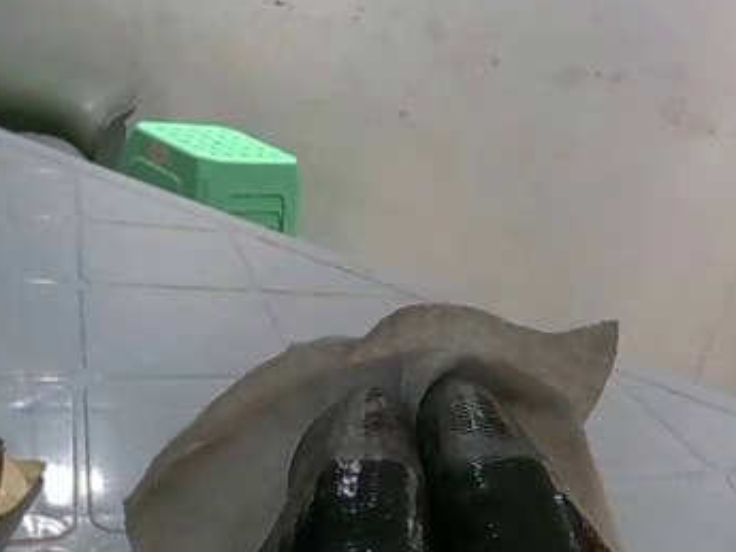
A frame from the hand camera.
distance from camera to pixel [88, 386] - 379 mm
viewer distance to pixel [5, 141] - 735 mm
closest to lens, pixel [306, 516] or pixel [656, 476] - pixel [306, 516]
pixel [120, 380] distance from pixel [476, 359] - 312 mm
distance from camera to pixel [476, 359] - 109 mm
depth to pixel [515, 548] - 64 mm
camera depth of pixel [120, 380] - 391 mm
